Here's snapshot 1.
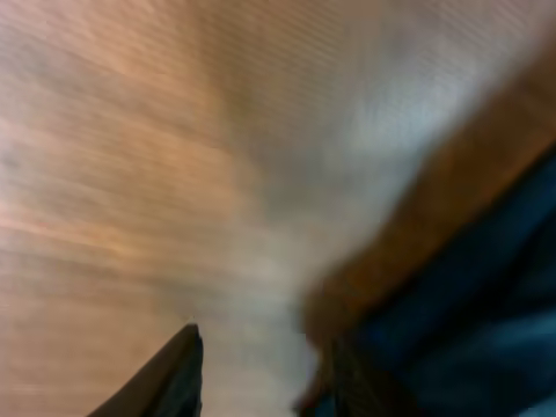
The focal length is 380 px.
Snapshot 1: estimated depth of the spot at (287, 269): 14.2 centimetres
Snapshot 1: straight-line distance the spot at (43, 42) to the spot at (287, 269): 10.2 centimetres
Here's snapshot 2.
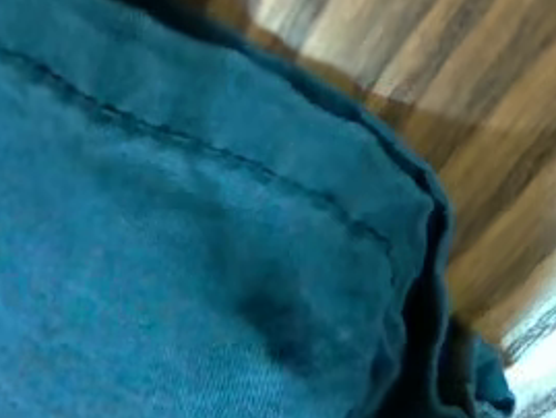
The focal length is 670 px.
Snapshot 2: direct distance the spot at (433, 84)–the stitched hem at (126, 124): 3.4 centimetres
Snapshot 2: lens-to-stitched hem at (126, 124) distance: 7.7 centimetres
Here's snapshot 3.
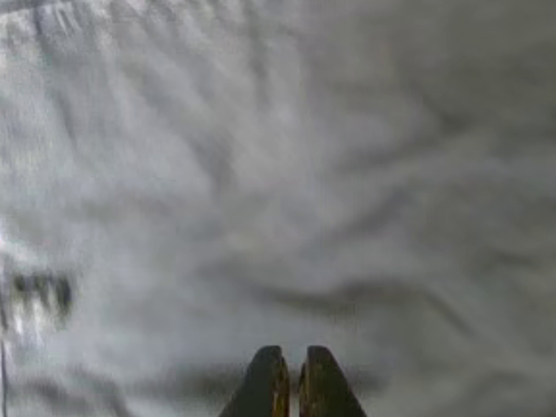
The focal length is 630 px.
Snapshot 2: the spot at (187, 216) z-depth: 8.2 centimetres
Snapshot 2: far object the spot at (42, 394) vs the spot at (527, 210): The spot at (42, 394)
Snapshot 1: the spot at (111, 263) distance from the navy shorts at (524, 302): 18.1 centimetres
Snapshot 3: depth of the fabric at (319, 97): 15.4 centimetres
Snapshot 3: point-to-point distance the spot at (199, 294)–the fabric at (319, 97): 6.3 centimetres
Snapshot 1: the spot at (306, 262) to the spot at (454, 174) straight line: 6.4 centimetres
